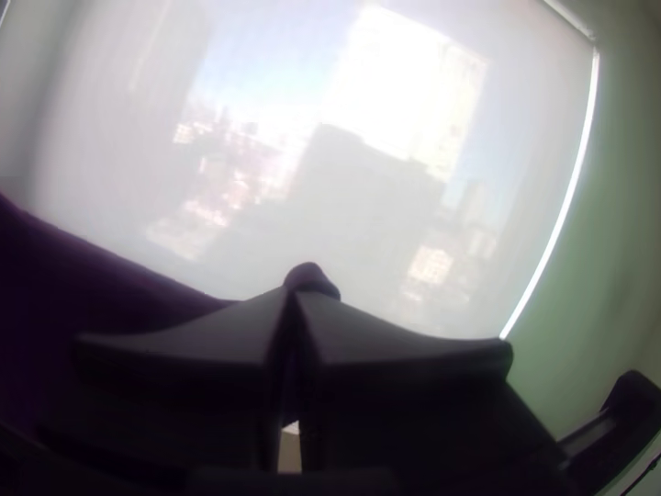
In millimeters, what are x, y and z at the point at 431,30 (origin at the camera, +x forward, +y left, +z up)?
(508, -223, 430)

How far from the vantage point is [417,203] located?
0.62 m

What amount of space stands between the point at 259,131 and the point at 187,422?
0.60m

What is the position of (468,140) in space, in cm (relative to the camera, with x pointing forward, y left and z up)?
(58.4, -29.3, 21.3)

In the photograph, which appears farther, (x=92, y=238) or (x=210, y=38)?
(x=92, y=238)

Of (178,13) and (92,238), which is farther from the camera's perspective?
(92,238)

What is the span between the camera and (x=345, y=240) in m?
0.64

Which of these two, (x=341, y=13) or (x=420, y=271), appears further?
(x=420, y=271)

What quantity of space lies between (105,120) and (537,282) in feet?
3.69

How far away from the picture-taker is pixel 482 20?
496 mm

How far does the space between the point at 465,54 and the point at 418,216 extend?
36.2 cm

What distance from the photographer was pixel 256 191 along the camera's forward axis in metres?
0.61

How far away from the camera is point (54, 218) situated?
24.00 inches

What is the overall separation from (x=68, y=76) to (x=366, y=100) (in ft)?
2.46

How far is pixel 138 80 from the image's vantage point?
1.711 feet

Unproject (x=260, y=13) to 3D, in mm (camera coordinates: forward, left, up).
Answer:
(489, 129, 464)

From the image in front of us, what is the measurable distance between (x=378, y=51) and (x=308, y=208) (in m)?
0.35

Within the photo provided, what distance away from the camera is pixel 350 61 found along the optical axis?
0.53 m

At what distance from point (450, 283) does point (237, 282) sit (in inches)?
18.62

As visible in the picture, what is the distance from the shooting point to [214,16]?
0.49 meters

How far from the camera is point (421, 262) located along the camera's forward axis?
0.66 m
